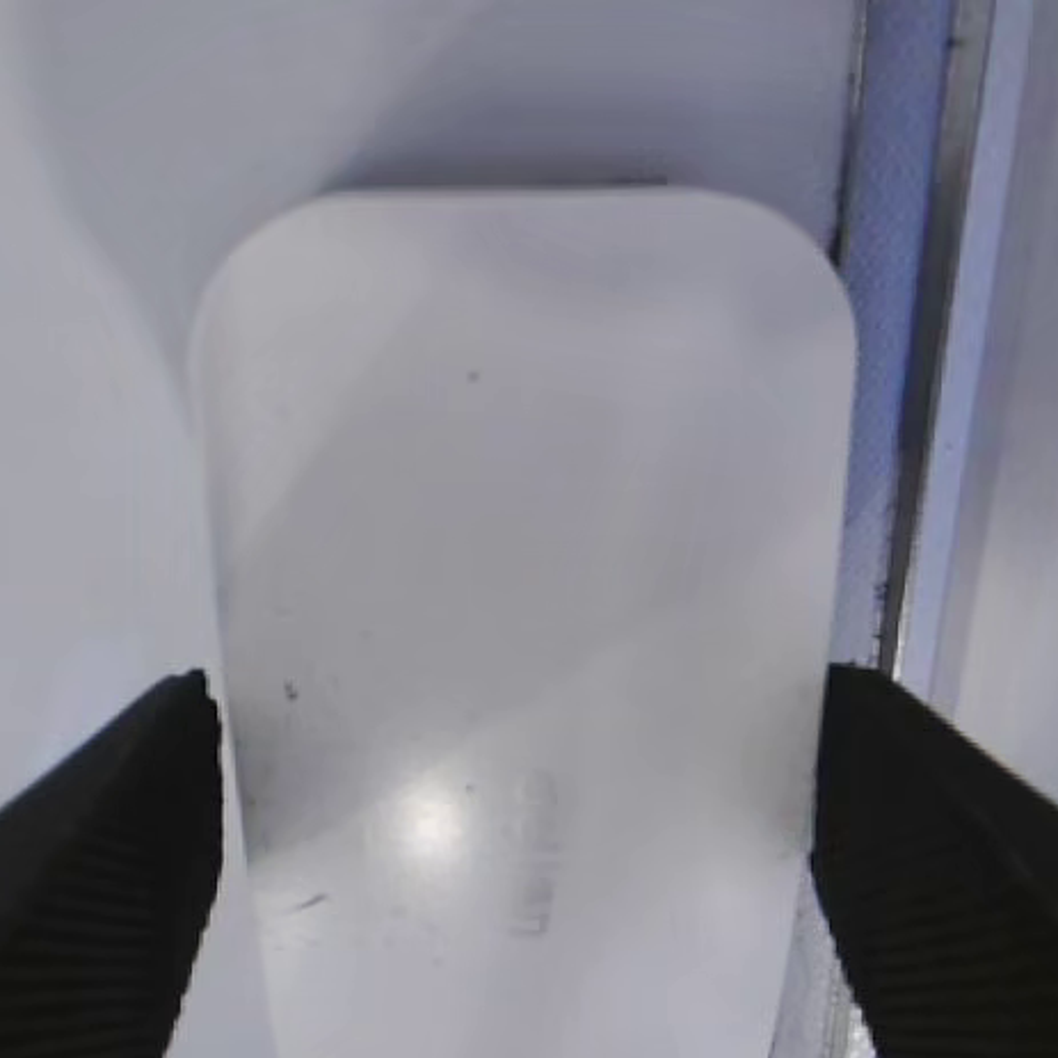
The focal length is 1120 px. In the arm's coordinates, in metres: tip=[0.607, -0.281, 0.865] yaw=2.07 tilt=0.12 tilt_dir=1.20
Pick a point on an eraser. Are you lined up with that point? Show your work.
Eraser: pixel (522, 526)
Spot straight below the gripper: (515, 742)
Error right in the picture ≈ 0.000 m
Error up in the picture ≈ 0.026 m
Picture right, in the arm's axes = (cos(yaw), sin(yaw)) = (cos(2.07), sin(2.07)) = (-0.479, 0.878)
Picture up, in the arm's axes = (-sin(yaw), cos(yaw)) = (-0.878, -0.479)
Move = error right · picture right + error up · picture up = 0.000 · (-0.479, 0.878) + 0.026 · (-0.878, -0.479) = (-0.023, -0.012) m
New position = tip + move = (0.607, -0.281) + (-0.023, -0.012) = (0.584, -0.293) m
Distance to move = √((-0.023)² + (-0.012)²) = 0.026 m
Lined up (within 0.02 m)? 0.026 ≥ 0.02, so no
